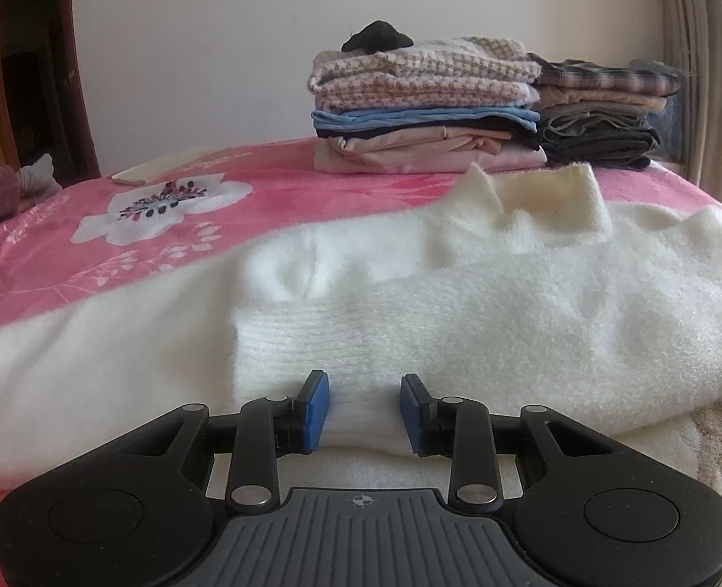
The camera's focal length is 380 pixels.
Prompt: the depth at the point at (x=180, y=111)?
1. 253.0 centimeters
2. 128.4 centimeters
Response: 2. 128.4 centimeters

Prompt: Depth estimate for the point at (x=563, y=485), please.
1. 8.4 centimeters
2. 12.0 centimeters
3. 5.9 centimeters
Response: 3. 5.9 centimeters

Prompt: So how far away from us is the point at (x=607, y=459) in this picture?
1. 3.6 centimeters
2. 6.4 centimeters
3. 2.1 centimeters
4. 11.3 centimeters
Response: 2. 6.4 centimeters

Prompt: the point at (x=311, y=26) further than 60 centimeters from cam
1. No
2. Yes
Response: 2. Yes

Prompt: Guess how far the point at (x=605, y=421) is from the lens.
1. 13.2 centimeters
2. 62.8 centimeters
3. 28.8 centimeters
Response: 1. 13.2 centimeters

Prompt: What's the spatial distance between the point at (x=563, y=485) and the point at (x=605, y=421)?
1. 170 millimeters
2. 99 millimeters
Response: 2. 99 millimeters

